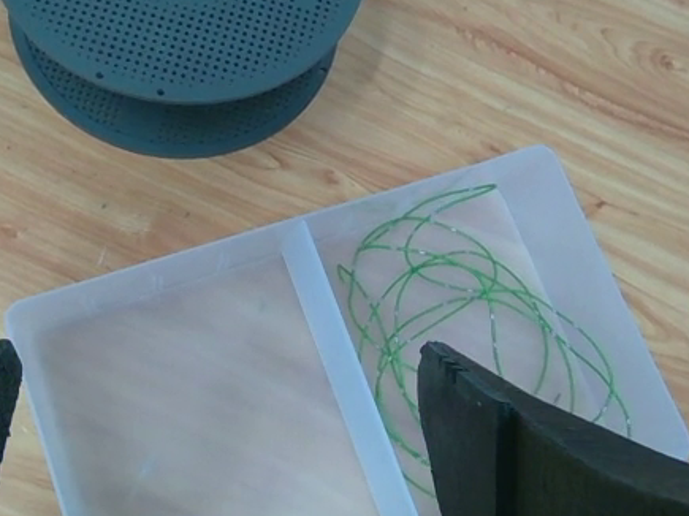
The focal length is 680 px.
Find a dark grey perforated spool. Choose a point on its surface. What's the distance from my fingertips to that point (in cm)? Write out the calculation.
Where the fingertips would meet: pixel (220, 359), depth ≈ 14.9 cm
Dark grey perforated spool: pixel (176, 60), depth ≈ 33.1 cm
Ahead = object depth − fingertip depth = 33.1 − 14.9 = 18.2 cm
Right of the fingertips ≈ -2.8 cm
Down from the fingertips ≈ -12.1 cm
Distance = √(ahead² + right² + down²) = √(18.2² + (-2.8)² + (-12.1)²) = 22.0 cm
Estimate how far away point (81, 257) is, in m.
0.368
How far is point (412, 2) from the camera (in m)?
0.440
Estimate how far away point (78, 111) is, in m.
0.384
